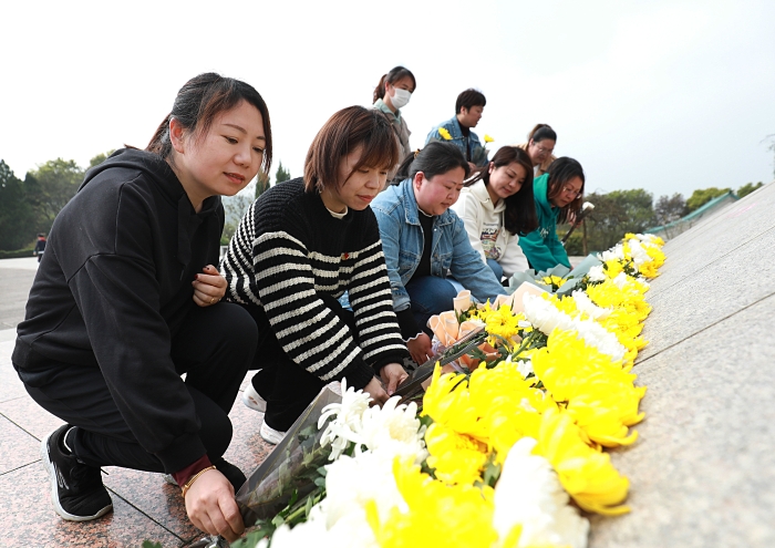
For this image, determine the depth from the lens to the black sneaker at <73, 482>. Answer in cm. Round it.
Estimated at 116 centimeters.
